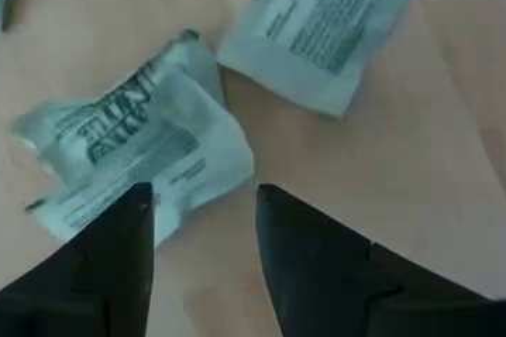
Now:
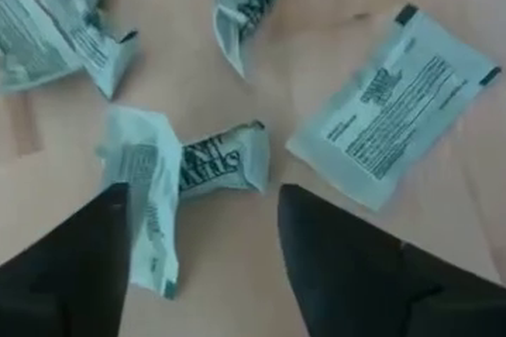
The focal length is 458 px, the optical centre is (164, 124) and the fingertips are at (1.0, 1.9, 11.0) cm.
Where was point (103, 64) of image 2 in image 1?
out of view
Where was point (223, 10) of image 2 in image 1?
out of view
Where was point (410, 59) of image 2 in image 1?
out of view
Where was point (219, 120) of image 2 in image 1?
[143, 41]
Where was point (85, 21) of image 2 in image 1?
out of view
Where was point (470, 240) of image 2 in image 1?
[456, 123]
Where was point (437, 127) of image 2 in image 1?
out of view
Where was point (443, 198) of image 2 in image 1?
[416, 82]
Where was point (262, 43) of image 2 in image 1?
out of view
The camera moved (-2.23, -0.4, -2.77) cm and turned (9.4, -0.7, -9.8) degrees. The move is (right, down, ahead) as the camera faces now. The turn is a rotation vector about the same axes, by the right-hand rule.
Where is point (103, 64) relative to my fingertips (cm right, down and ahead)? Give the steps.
Same point in image 1: out of view, so can't triangulate
Depth by eye ≈ 15.5 cm
Right of the camera = (x - centre x) · depth / focal length = (103 - 164) · 15.5 / 458 = -2.1 cm
Down from the camera = (y - centre y) · depth / focal length = (64 - 124) · 15.5 / 458 = -2.0 cm
Offset = (right, down, depth) - fingertips = (-2.1, -2.0, 15.5) - (1.0, 1.9, 11.0) = (-3.1, -3.9, 4.5) cm
If I closed now, would that point be between the fingertips? no
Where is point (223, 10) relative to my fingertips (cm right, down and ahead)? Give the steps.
Same point in image 1: out of view, so can't triangulate
Depth by eye ≈ 14.3 cm
Right of the camera = (x - centre x) · depth / focal length = (223 - 164) · 14.3 / 458 = 1.8 cm
Down from the camera = (y - centre y) · depth / focal length = (10 - 124) · 14.3 / 458 = -3.6 cm
Offset = (right, down, depth) - fingertips = (1.8, -3.6, 14.3) - (1.0, 1.9, 11.0) = (0.8, -5.5, 3.3) cm
If I closed now, would that point be between the fingertips? no
